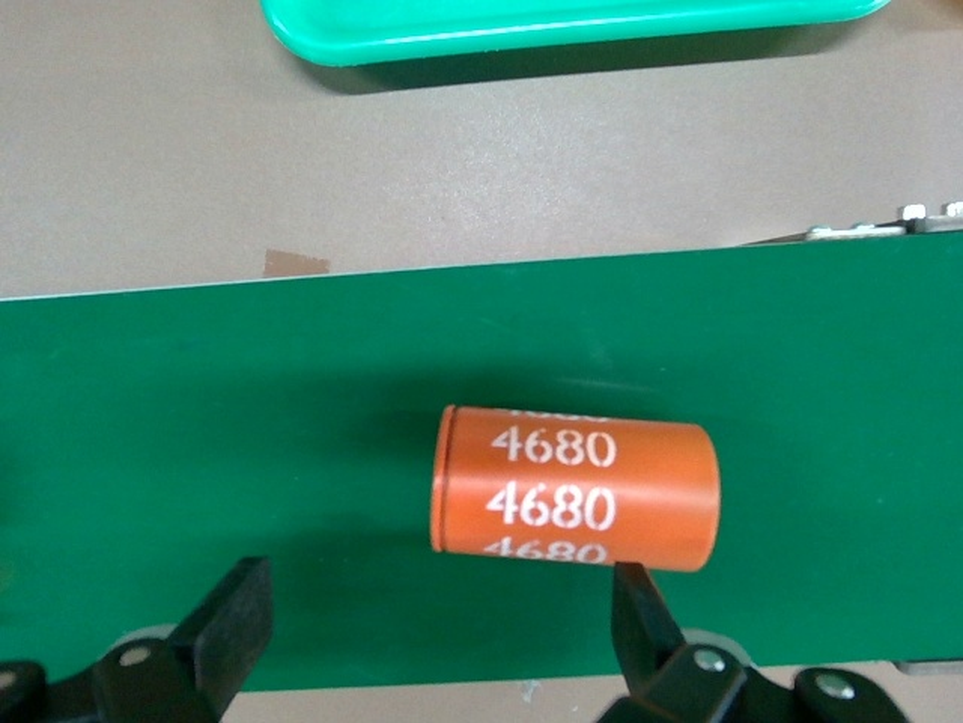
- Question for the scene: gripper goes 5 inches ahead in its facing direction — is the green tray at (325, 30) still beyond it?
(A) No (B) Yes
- (A) No
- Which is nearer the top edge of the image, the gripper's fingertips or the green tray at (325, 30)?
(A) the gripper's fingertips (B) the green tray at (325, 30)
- (B) the green tray at (325, 30)
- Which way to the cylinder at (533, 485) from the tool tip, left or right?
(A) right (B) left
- (A) right
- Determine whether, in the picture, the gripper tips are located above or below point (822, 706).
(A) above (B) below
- (A) above
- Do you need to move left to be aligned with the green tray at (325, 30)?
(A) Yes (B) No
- (A) Yes
